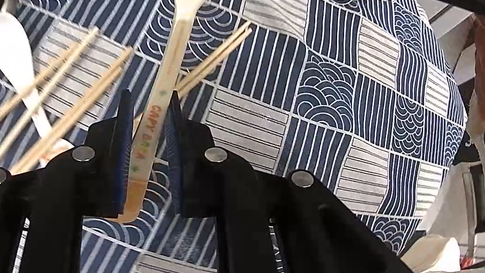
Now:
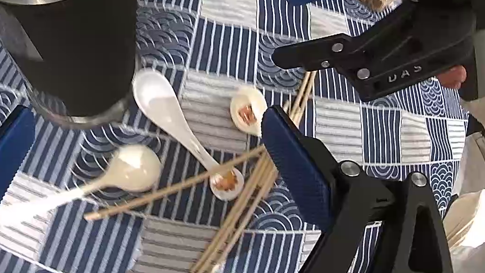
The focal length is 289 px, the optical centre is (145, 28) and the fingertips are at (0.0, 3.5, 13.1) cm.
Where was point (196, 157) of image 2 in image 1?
[32, 117]
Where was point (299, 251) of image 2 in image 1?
[131, 269]
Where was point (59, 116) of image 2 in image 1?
out of view
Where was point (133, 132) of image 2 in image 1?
out of view
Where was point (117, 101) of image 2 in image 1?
out of view
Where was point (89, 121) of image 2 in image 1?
out of view
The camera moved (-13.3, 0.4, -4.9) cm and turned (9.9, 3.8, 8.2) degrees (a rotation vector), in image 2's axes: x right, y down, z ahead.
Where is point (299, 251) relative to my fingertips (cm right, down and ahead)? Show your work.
Same point in image 1: (131, 269)
Lens distortion: too large to triangulate
Estimated depth ≈ 17.5 cm
Right of the camera ≈ 14.0 cm
Down from the camera ≈ 20.4 cm
Offset = (right, down, depth) − fingertips = (14.0, 20.4, 17.5) − (0.0, 3.5, 13.1) = (14.0, 16.9, 4.4) cm
Would closing now pinch that exact spot? no
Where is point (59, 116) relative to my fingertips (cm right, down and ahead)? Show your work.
Same point in image 1: out of view, so can't triangulate
Estimated depth ≈ 24.3 cm
Right of the camera ≈ -7.8 cm
Down from the camera ≈ 7.8 cm
Offset = (right, down, depth) − fingertips = (-7.8, 7.8, 24.3) − (0.0, 3.5, 13.1) = (-7.8, 4.3, 11.2) cm
Would closing now pinch that exact spot? no
